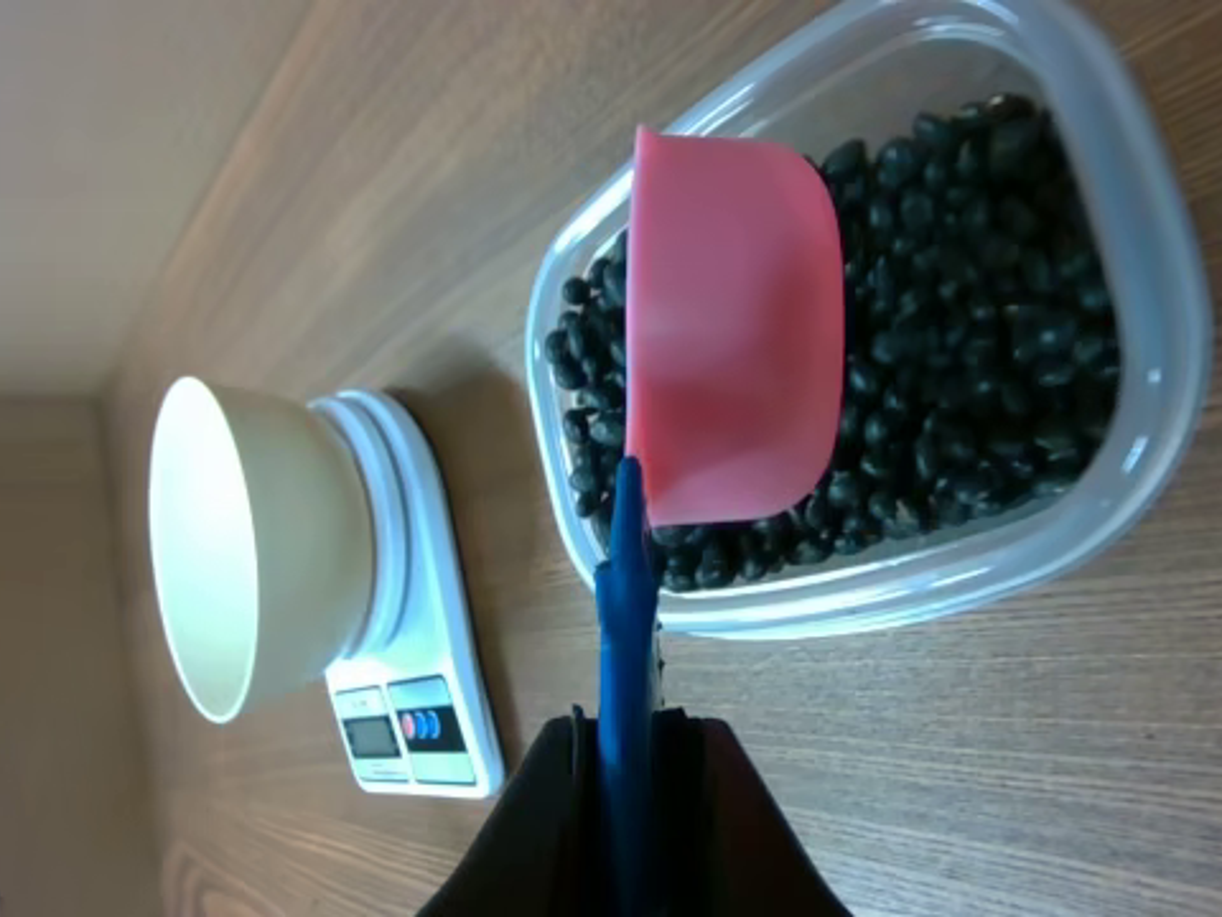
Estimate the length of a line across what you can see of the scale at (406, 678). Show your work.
True span ≈ 21.1 cm
Edge pixels: (344, 394), (430, 795)
Apparent span = √((430 - 344)² + (795 - 394)²) = 410 px
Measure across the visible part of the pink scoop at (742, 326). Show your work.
True span ≈ 3.4 cm
Edge pixels: (627, 326), (841, 326)
Apparent span = 841 - 627 = 214 px
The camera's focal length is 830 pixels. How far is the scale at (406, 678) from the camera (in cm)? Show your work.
Distance from the camera = focal length · true span / apparent span = 830 · 21.1 / 410 = 42.7 cm
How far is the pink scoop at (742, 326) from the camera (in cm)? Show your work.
Distance from the camera = focal length · true span / apparent span = 830 · 3.4 / 214 = 13.2 cm
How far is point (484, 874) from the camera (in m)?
0.06
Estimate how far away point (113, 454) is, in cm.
99.4
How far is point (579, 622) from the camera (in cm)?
35.1
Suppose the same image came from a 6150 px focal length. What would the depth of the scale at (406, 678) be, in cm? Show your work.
Distance from the camera = focal length · true span / apparent span = 6150 · 21.1 / 410 = 316.5 cm
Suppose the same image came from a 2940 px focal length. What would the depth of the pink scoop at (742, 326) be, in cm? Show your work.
Distance from the camera = focal length · true span / apparent span = 2940 · 3.4 / 214 = 46.7 cm
